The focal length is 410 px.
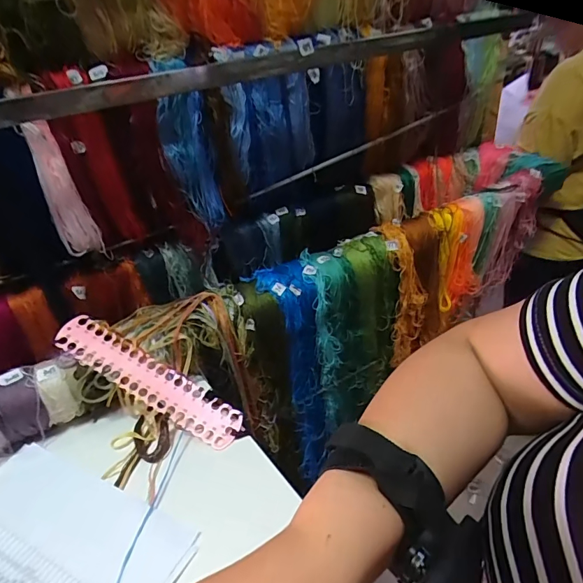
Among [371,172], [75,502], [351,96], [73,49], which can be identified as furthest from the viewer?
[371,172]

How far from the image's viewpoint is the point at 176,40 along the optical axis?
652mm

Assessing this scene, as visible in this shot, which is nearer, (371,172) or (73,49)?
(73,49)

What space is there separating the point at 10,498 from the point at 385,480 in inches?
20.34

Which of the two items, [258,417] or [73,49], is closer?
[73,49]

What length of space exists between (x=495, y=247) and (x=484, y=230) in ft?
0.341

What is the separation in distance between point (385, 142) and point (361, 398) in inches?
21.93

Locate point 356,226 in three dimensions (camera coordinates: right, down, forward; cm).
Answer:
(15.3, -15.5, 97.2)

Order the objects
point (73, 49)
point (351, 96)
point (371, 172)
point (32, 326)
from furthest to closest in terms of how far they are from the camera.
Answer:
point (371, 172) → point (351, 96) → point (32, 326) → point (73, 49)

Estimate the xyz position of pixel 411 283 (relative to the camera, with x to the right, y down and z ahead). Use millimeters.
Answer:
(235, -16, 804)

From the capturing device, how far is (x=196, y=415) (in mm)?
564

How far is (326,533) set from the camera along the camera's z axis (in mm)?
212

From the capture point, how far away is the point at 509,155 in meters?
1.017

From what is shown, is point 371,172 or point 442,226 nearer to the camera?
point 442,226

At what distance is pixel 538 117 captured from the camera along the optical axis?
101.0 centimetres

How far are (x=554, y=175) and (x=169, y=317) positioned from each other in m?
0.914

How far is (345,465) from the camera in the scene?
0.800 ft

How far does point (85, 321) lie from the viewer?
24.28 inches

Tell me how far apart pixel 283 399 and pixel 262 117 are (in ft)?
1.684

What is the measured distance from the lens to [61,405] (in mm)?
569

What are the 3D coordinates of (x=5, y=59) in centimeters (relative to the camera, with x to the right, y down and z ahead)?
(-38.2, -31.0, 54.8)

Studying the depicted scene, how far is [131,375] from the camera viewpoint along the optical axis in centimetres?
58.2

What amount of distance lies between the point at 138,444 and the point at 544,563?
0.484 m
